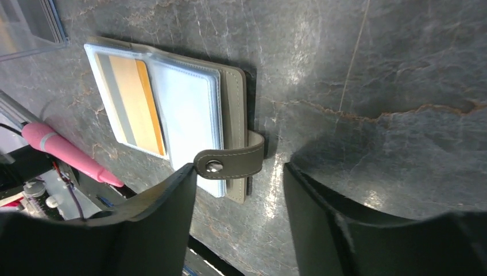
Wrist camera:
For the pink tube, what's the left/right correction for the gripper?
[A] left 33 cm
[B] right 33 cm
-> A
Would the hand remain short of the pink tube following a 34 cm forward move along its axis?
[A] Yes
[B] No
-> B
